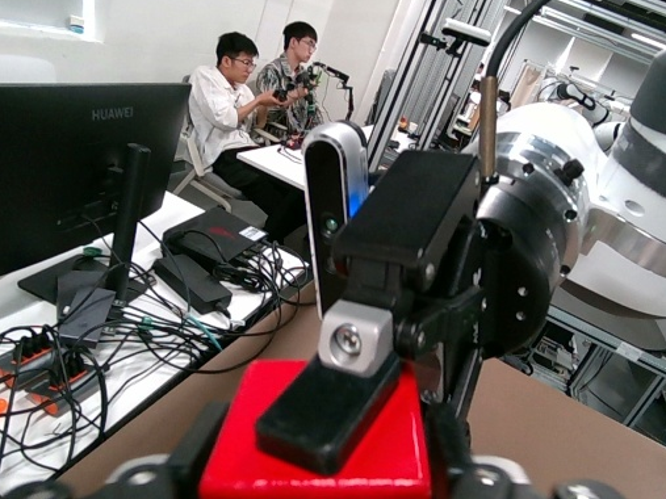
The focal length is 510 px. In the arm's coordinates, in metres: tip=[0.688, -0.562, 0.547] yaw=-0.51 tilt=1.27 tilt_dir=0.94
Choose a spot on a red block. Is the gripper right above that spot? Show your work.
Red block: pixel (256, 497)
Going straight down, the gripper lands at: (329, 424)
Gap right in the picture ≈ -0.021 m
Gap up in the picture ≈ -0.047 m
Picture right, in the arm's axes = (cos(yaw), sin(yaw)) = (cos(-0.51), sin(-0.51)) = (0.873, -0.488)
Picture up, in the arm's axes = (-sin(yaw), cos(yaw)) = (0.488, 0.873)
Move = gap right × picture right + gap up × picture up = -0.021 × (0.873, -0.488) + (-0.047) × (0.488, 0.873) = (-0.041, -0.031) m
Target = tip + move = (0.688, -0.562) + (-0.041, -0.031) = (0.647, -0.593) m
Length of the move = √((-0.041)² + (-0.031)²) = 0.051 m
Lined up (within 0.02 m)? 0.051 ≥ 0.02, so no
